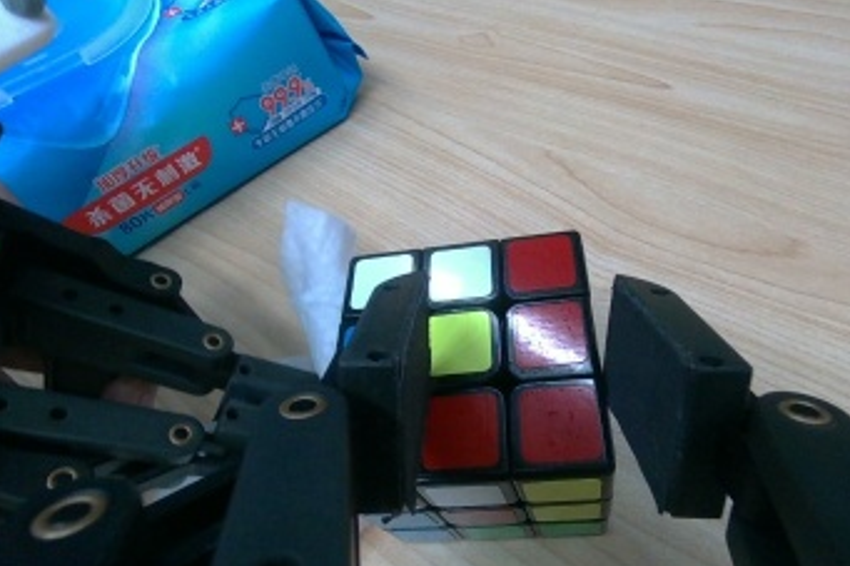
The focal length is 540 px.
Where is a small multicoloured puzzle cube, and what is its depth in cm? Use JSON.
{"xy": [514, 474], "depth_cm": 8.6}
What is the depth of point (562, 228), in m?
0.197
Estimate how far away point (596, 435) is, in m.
0.086
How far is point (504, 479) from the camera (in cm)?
8.6
